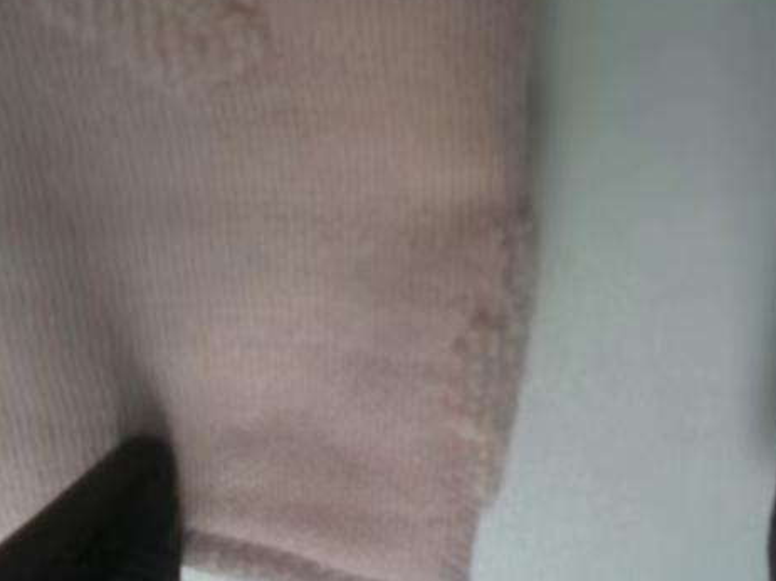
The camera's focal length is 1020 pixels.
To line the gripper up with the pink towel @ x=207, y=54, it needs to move 2.6 cm to the left.
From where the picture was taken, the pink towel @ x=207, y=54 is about 10.1 cm away.
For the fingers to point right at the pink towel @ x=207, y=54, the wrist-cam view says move up.
